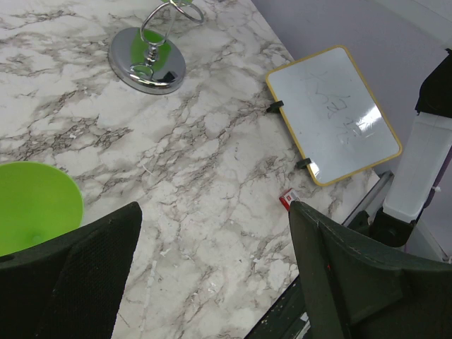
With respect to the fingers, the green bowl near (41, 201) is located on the left.
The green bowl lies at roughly 27.5 centimetres from the camera.
